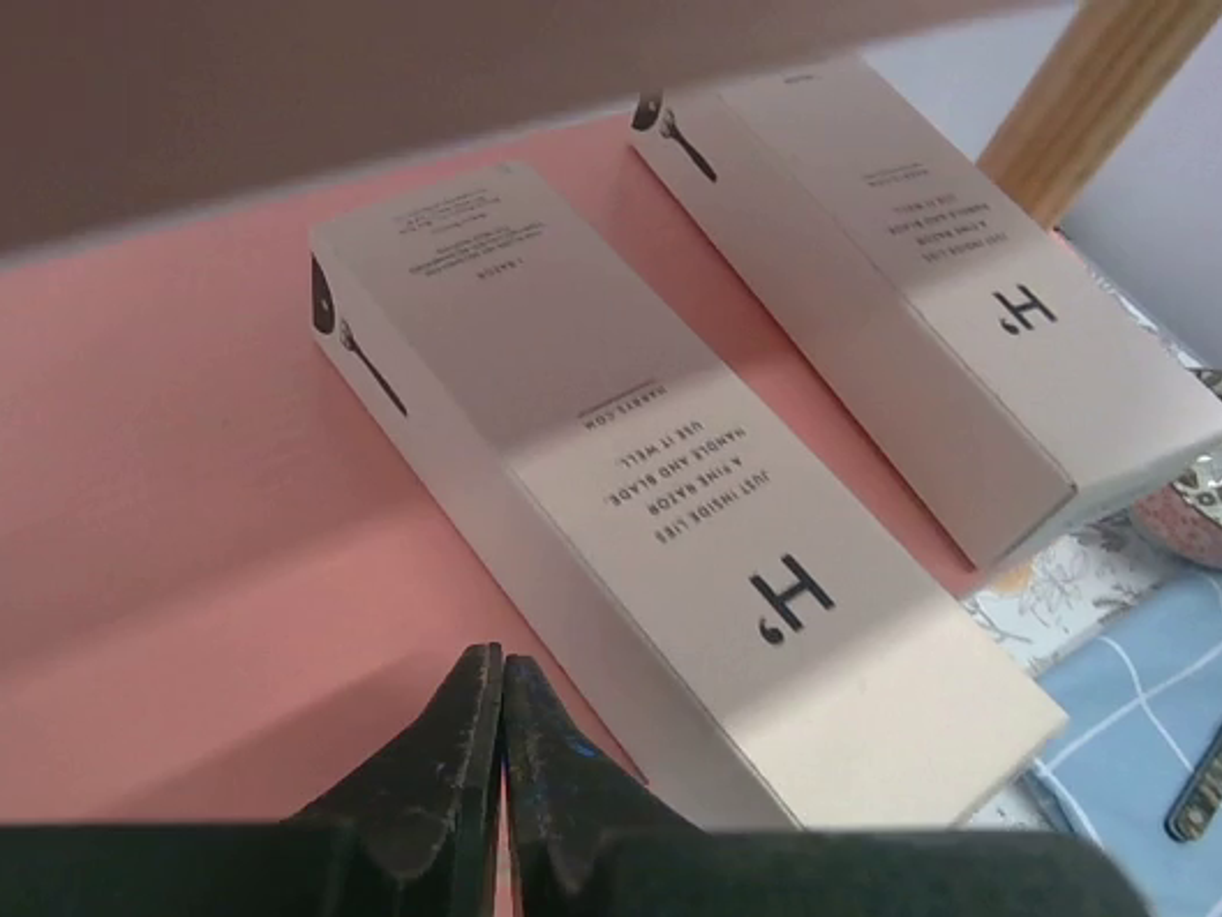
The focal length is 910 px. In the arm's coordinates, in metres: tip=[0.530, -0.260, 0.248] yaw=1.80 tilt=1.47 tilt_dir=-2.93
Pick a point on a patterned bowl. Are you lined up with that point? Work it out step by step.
Patterned bowl: pixel (1218, 537)
Going straight down, the gripper lands at: (482, 735)
Error right in the image ≈ 0.366 m
Error up in the image ≈ 0.179 m
Image right, in the arm's axes = (cos(yaw), sin(yaw)) = (cos(1.80), sin(1.80)) = (-0.227, 0.974)
Image up, in the arm's axes = (-sin(yaw), cos(yaw)) = (-0.974, -0.227)
Move = error right × image right + error up × image up = 0.366 × (-0.227, 0.974) + 0.179 × (-0.974, -0.227) = (-0.257, 0.316) m
Goal = tip + move = (0.530, -0.260) + (-0.257, 0.316) = (0.273, 0.056) m
Distance to move = √((-0.257)² + 0.316²) = 0.407 m
Lined up (within 0.02 m)? 0.407 ≥ 0.02, so no
